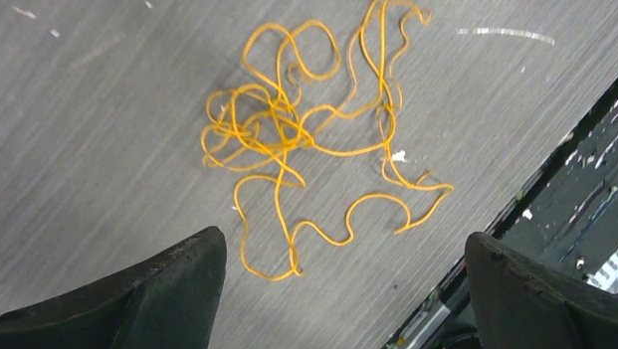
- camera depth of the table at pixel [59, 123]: 27.9 centimeters.
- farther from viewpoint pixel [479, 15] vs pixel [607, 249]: Pixel [607, 249].
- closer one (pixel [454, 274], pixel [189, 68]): Pixel [189, 68].
